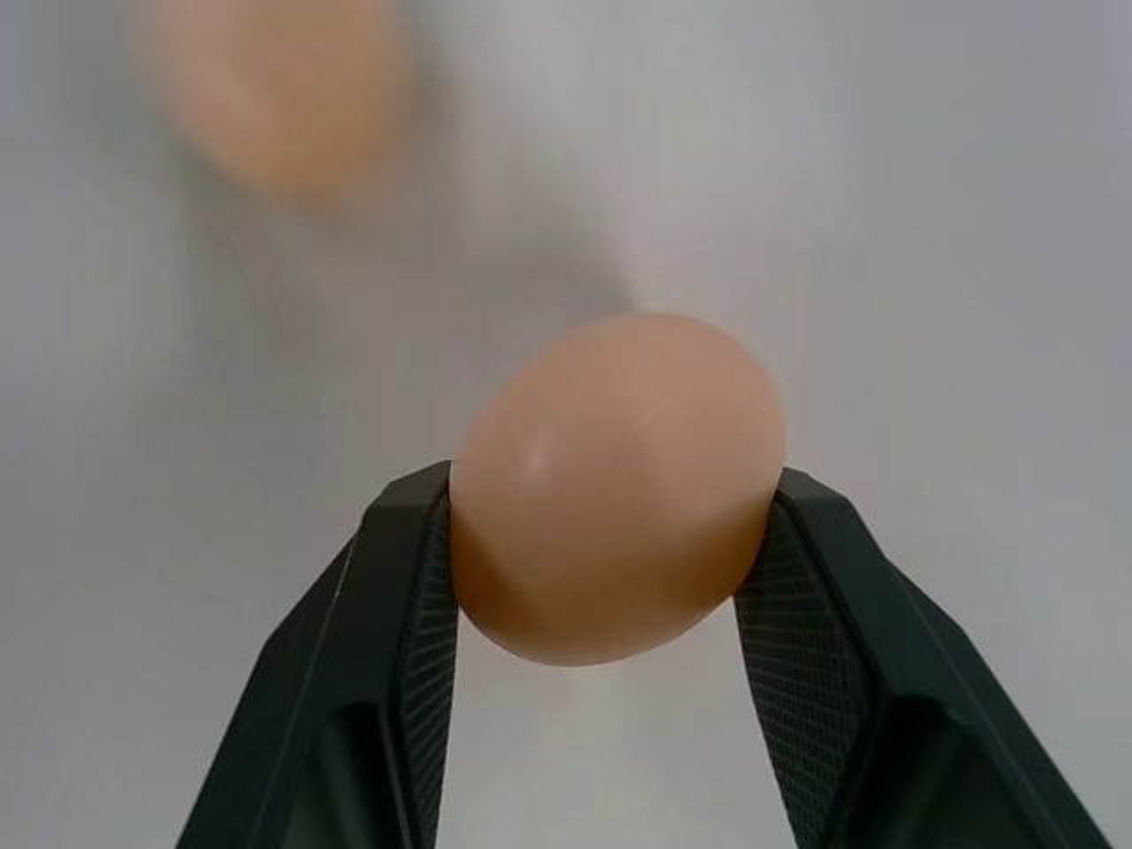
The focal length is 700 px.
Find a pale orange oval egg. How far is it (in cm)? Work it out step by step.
Position in the image: (618, 487)
Edges: (606, 320), (636, 653)
Size in the image = sqrt((636 - 606)**2 + (653 - 320)**2) = 334 px
True size ~ 3.8 cm
Depth = focal length * true size / size in the image = 700 * 3.8 / 334 = 8.0 cm
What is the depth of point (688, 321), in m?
0.084
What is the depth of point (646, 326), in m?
0.080
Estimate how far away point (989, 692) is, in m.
0.060
